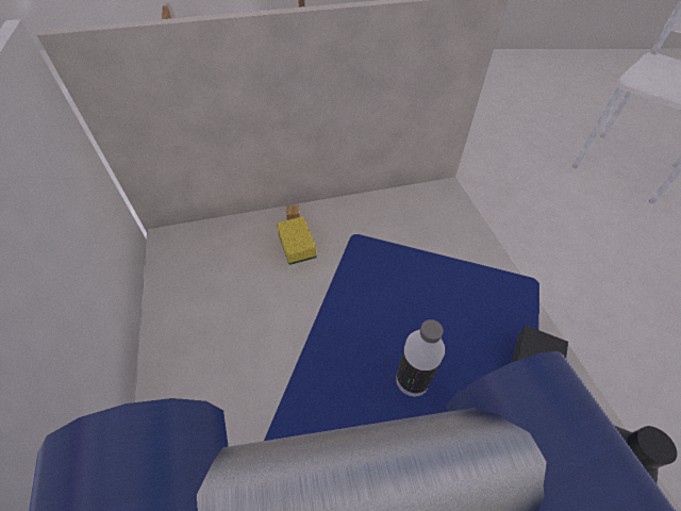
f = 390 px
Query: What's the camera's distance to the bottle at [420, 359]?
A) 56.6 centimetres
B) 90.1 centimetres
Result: A
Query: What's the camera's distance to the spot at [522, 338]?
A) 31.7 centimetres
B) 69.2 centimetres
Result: B
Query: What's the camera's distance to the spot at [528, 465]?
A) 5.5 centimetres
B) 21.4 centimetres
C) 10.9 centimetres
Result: B
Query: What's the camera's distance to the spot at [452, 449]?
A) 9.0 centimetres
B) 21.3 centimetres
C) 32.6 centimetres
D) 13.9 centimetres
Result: B
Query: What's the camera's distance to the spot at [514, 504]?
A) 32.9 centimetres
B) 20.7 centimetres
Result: B
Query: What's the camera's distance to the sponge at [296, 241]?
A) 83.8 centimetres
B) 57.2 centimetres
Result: A
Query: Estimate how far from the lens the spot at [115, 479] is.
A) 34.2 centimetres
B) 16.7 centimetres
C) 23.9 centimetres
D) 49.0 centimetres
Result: B
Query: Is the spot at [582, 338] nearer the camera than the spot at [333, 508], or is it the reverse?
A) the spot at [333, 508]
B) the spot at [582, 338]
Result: A
